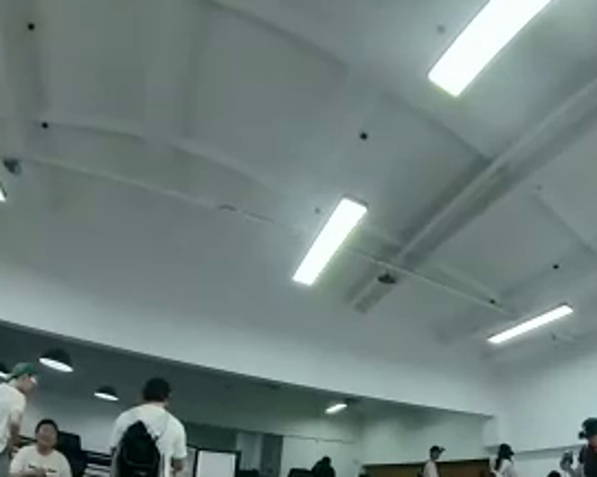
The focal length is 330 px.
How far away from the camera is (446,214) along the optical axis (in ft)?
10.267

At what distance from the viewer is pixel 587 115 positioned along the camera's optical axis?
1985 millimetres

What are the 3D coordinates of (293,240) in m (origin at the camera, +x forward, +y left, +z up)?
(4.192, 0.066, -0.024)

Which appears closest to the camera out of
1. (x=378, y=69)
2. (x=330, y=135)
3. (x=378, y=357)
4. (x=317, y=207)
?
(x=378, y=69)

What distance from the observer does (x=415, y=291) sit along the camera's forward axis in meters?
4.222

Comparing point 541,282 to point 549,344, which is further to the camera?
point 549,344

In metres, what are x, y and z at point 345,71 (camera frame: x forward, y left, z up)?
(2.573, -0.286, 1.260)

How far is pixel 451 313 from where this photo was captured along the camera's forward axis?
4.414 metres

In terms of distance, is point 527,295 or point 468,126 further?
point 527,295

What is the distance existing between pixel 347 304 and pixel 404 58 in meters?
3.185

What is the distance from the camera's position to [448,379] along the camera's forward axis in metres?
4.447

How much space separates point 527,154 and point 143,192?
12.781 ft

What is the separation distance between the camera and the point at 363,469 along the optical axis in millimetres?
5047

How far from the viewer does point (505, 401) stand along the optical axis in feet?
14.148

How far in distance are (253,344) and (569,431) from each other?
4649 millimetres

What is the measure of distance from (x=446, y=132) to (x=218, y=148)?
2041 mm

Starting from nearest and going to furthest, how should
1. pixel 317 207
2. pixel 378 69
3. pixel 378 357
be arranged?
pixel 378 69
pixel 317 207
pixel 378 357

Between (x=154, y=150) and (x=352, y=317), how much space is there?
3074mm

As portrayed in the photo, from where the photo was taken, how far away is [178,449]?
2.037m

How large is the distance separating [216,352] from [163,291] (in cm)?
94.6

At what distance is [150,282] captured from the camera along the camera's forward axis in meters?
4.033

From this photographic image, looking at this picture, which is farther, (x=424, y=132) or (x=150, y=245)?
(x=150, y=245)

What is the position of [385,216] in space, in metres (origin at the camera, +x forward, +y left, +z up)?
(3.525, -0.882, 0.255)
